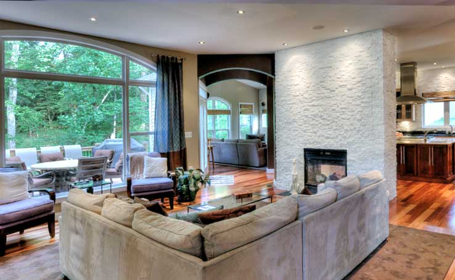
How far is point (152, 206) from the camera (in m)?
2.348
